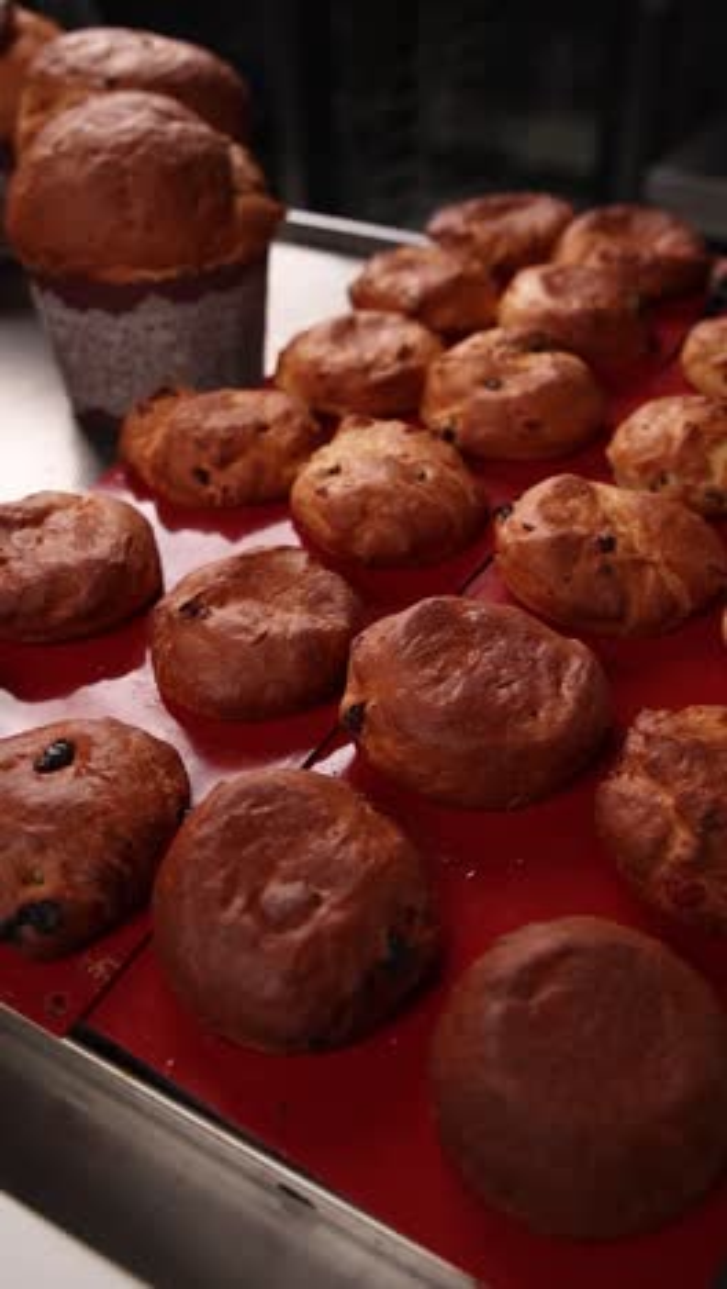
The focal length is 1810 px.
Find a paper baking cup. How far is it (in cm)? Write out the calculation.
Location: (152, 337)
Edges: (56, 351), (262, 320)
Apparent span = sqrt((262 - 56)^2 + (351 - 320)^2) = 208 px
Physical span ≈ 7.8 cm
Distance = focal length * physical span / apparent span = 1810 * 7.8 / 208 = 67.9 cm
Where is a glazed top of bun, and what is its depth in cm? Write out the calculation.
Location: (136, 194)
Edges: (12, 188), (276, 202)
Apparent span = sqrt((276 - 12)^2 + (202 - 188)^2) = 264 px
Physical span ≈ 9.5 cm
Distance = focal length * physical span / apparent span = 1810 * 9.5 / 264 = 65.1 cm
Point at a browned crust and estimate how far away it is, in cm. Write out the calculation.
Location: (293, 913)
Edges: (194, 813), (389, 1014)
Apparent span = sqrt((389 - 194)^2 + (1014 - 813)^2) = 280 px
Physical span ≈ 7.5 cm
Distance = focal length * physical span / apparent span = 1810 * 7.5 / 280 = 48.5 cm
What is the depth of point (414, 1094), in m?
0.48
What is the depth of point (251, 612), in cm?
56.5
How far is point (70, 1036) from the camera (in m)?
0.49
